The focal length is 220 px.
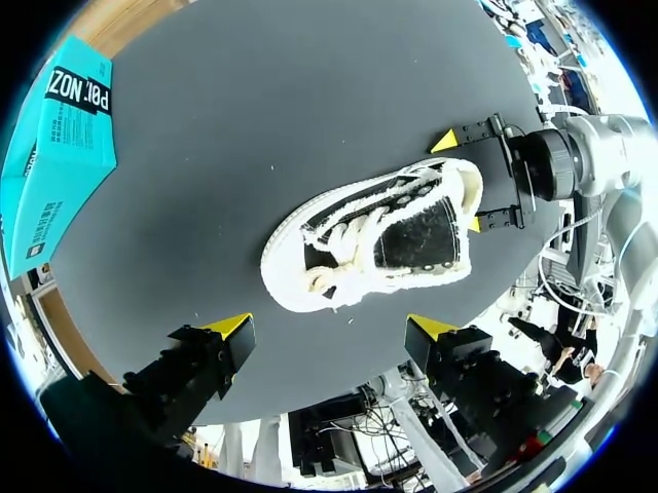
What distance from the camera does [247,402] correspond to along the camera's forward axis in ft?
0.87

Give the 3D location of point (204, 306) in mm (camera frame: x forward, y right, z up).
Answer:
(222, -153, -79)

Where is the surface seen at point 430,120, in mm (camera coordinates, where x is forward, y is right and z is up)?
(226, 127, 154)

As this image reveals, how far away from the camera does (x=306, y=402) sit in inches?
11.11

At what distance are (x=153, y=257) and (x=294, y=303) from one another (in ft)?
0.61

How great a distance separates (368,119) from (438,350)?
230mm

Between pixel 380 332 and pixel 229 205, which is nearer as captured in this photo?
pixel 229 205

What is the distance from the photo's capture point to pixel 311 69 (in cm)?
19.0

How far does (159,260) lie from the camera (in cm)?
20.1

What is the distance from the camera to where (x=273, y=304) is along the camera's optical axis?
0.779 feet

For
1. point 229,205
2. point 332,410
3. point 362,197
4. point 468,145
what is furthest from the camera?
point 332,410

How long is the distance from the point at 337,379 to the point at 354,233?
0.25 meters

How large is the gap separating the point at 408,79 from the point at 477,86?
149 millimetres

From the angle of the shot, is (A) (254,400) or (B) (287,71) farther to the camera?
(A) (254,400)

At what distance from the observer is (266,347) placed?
24.8cm

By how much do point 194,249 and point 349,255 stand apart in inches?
6.75

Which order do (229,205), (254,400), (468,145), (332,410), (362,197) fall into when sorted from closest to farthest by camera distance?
(362,197) < (229,205) < (468,145) < (254,400) < (332,410)

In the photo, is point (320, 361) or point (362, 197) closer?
point (362, 197)

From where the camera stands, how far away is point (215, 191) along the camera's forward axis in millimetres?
201

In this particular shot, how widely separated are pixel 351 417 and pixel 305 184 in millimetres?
1189

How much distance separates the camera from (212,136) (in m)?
0.19

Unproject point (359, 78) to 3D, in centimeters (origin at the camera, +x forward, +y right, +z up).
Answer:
(20.1, 3.3, 19.1)

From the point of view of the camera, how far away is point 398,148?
226 mm
